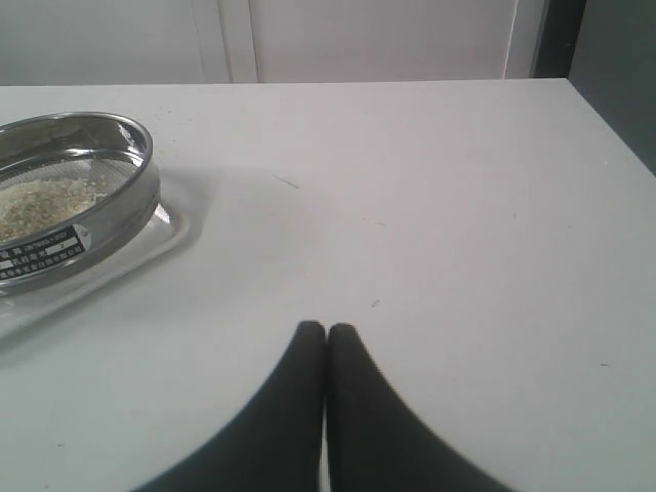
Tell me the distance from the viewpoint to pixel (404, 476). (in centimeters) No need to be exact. 6
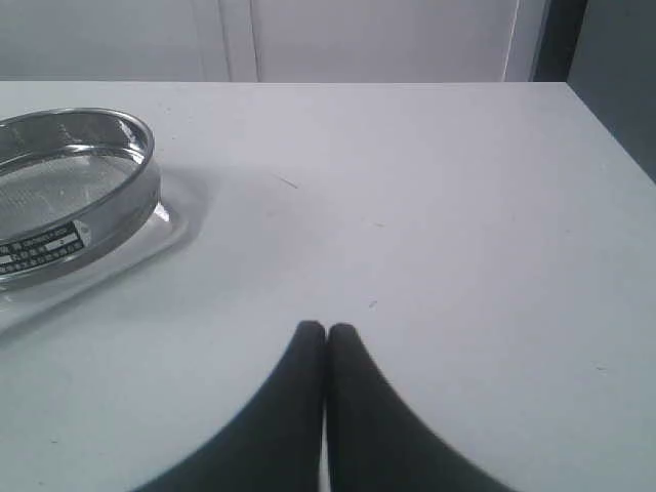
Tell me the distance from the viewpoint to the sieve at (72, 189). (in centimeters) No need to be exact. 48
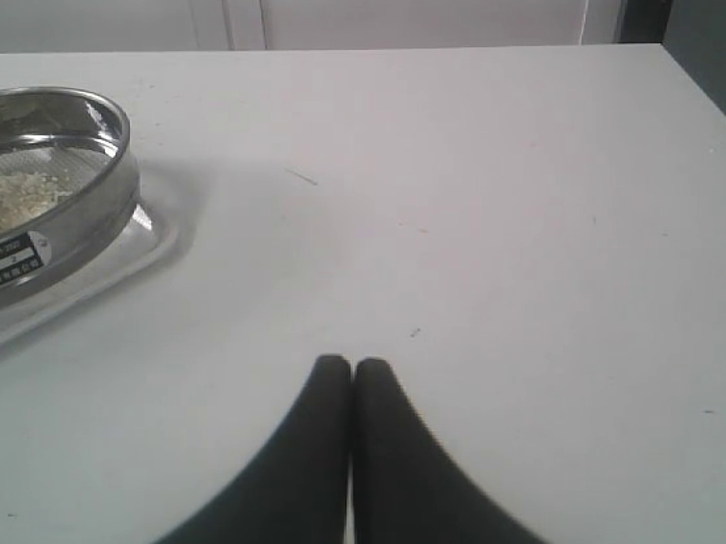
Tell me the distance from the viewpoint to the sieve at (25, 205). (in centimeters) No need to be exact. 46
